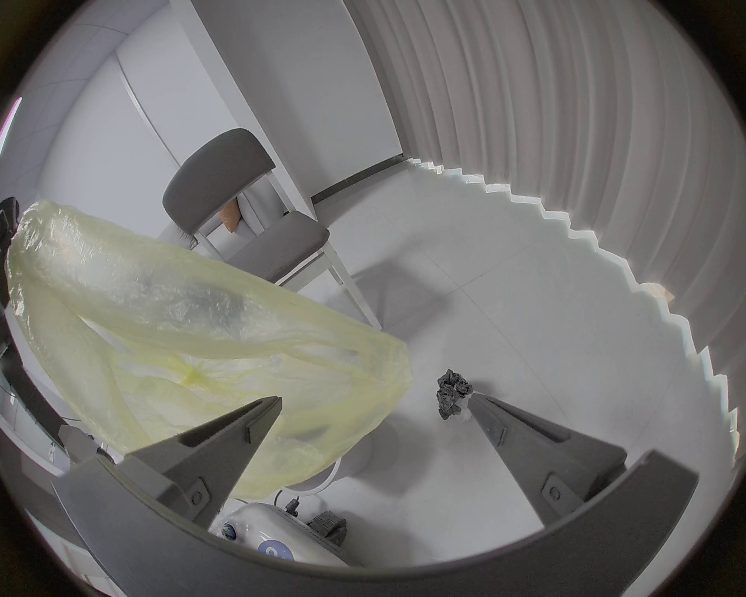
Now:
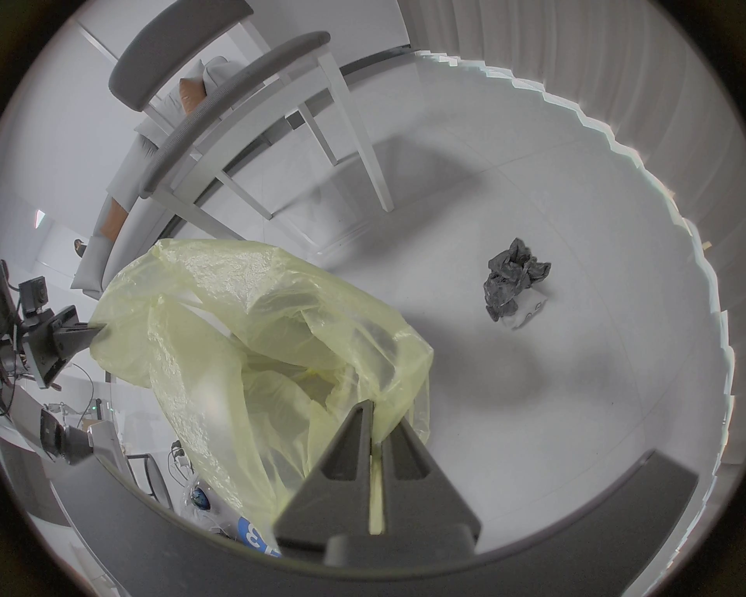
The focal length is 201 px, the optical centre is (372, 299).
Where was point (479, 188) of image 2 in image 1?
[445, 309]
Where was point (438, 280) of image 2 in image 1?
[411, 386]
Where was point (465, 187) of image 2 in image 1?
[435, 309]
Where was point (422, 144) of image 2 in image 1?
[406, 269]
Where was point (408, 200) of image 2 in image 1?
[393, 322]
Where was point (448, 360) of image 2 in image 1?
[417, 445]
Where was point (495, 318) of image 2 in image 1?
[445, 417]
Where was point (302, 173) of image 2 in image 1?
[315, 287]
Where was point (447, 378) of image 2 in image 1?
[417, 458]
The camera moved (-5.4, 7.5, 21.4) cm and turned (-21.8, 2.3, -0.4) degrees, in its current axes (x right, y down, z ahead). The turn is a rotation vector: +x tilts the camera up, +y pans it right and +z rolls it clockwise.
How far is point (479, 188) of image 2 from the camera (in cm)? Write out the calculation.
Match in image 1: (445, 309)
Lens distortion: too large to triangulate
Depth by eye ≈ 47.4 cm
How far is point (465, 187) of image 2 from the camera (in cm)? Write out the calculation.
Match in image 1: (435, 309)
Lens distortion: too large to triangulate
Depth by eye ≈ 48.8 cm
